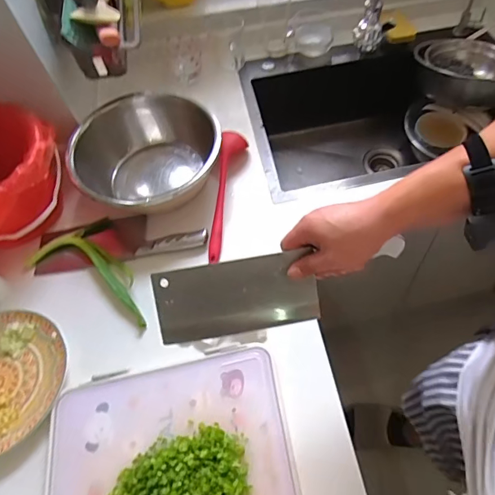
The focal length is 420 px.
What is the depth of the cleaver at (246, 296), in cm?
53.5
